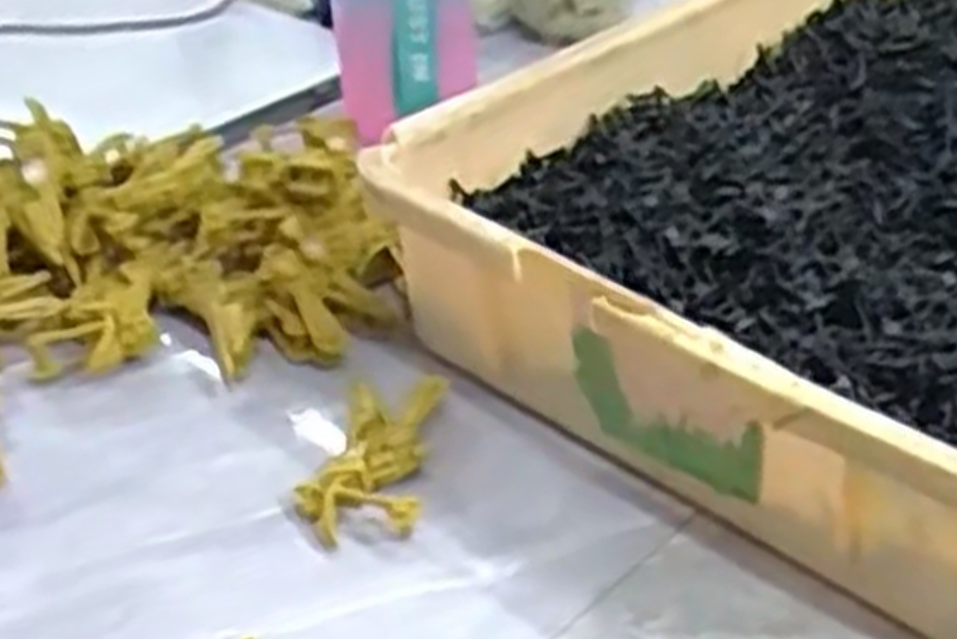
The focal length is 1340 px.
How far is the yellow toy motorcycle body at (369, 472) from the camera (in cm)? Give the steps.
Edges: (368, 385), (329, 549)
Physical size: about 7.1 cm
Size in pixels = sqrt((368 - 329)^2 + (549 - 385)^2) = 169 px
Depth = focal length * physical size / size in pixels = 1340 * 7.1 / 169 = 56.3 cm
